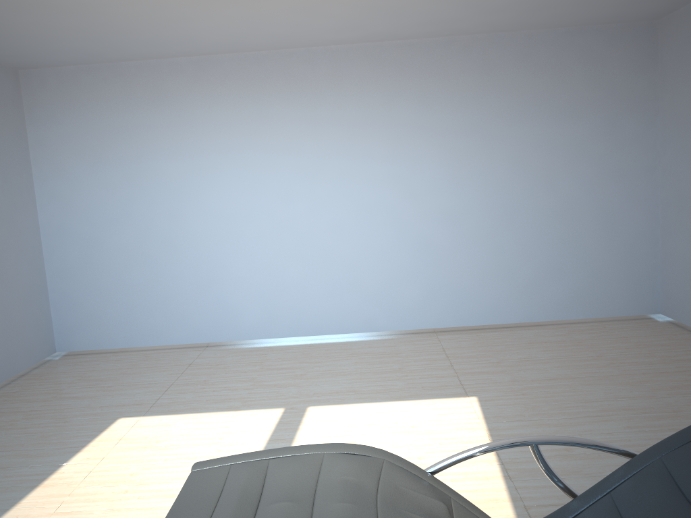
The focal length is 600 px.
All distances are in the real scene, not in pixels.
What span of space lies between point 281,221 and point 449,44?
2.40m

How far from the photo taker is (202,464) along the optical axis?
1.98 meters

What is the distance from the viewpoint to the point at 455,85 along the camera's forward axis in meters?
5.89

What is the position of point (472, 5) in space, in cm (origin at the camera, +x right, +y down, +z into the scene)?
(103, -204, 483)

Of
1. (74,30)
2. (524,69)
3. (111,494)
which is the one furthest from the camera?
(524,69)

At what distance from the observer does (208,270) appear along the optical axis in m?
6.17

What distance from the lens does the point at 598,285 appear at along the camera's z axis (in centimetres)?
611

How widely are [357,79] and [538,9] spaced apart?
69.1 inches

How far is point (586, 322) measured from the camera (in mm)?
6146

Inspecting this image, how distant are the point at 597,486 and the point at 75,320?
18.4 ft

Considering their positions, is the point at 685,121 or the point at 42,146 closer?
the point at 685,121

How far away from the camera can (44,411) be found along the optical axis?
4.64 meters

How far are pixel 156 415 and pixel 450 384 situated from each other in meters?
2.21

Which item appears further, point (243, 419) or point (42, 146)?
point (42, 146)

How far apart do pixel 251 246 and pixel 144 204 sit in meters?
1.17

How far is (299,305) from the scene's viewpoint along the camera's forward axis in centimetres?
620

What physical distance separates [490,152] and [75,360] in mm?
4695

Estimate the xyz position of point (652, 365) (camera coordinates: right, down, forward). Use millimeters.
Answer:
(2409, 840, 4700)

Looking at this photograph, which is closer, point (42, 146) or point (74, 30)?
point (74, 30)

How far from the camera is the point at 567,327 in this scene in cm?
602

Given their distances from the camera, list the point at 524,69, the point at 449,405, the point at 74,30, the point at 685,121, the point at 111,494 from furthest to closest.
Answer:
1. the point at 524,69
2. the point at 685,121
3. the point at 74,30
4. the point at 449,405
5. the point at 111,494

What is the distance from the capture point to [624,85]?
5856 millimetres

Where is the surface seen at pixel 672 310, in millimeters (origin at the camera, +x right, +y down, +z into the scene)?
(3214, 507, 5883)
